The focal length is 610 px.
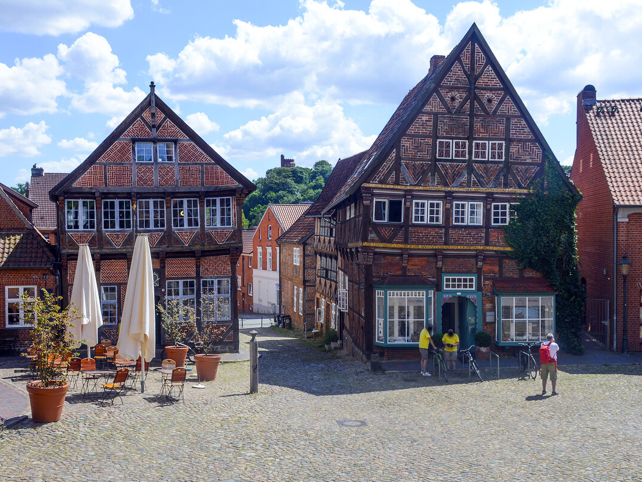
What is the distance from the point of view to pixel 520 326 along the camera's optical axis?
21982 mm

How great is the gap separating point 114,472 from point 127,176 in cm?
1498

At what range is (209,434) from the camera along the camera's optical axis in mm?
12552

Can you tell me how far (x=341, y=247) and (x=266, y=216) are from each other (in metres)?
23.7

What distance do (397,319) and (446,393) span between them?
4.57m

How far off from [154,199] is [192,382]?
832 centimetres

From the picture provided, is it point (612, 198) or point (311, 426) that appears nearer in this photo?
point (311, 426)

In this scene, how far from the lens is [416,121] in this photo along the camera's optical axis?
21.7 metres

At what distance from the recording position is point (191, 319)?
20.6 m

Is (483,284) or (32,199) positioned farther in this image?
(32,199)

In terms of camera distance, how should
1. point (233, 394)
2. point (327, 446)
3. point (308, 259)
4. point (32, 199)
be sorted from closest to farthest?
1. point (327, 446)
2. point (233, 394)
3. point (308, 259)
4. point (32, 199)

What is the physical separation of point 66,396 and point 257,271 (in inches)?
1425

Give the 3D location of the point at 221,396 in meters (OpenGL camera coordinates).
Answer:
(-2.63, -4.12, -16.21)

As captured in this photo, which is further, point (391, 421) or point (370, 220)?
point (370, 220)

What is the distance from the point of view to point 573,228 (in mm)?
22343

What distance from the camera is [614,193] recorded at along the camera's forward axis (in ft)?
76.1

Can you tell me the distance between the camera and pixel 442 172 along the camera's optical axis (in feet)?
71.9

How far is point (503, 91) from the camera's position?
2232 cm

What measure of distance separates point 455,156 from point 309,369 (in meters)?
9.22

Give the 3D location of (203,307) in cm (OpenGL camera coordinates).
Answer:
(-436, -247, -2275)

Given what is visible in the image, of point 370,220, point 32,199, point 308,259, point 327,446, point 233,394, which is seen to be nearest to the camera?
point 327,446

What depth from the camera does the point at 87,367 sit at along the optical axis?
17538 mm

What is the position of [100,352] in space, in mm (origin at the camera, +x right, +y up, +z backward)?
(-7214, -3636, -20003)
